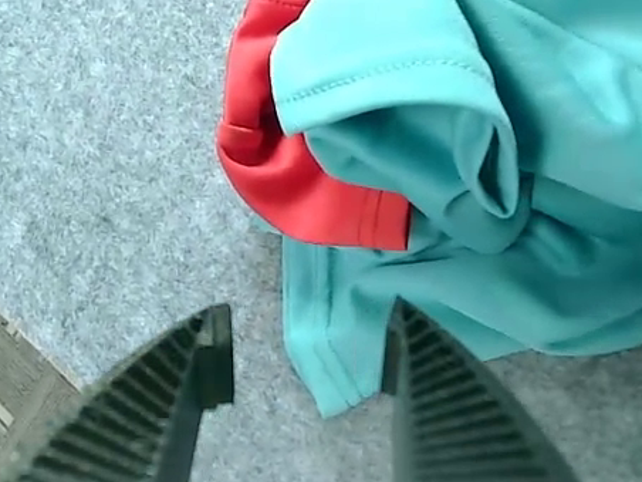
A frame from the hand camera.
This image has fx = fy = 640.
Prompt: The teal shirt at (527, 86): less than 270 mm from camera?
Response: yep

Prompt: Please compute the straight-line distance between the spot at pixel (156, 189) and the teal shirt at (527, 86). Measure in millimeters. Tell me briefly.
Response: About 195 mm apart.

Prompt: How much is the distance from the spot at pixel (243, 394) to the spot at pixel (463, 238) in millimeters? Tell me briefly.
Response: Around 129 mm, point to point.

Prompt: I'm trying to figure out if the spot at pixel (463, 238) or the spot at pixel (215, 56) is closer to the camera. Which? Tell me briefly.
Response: It looks like the spot at pixel (463, 238) is nearer.

